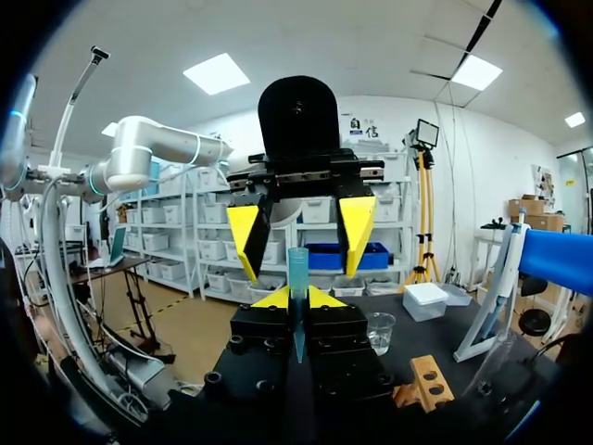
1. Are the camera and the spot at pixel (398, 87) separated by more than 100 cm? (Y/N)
Y
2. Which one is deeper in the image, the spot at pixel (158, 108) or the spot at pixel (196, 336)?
The spot at pixel (158, 108)
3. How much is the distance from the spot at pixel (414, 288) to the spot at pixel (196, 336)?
Approximately 172 cm
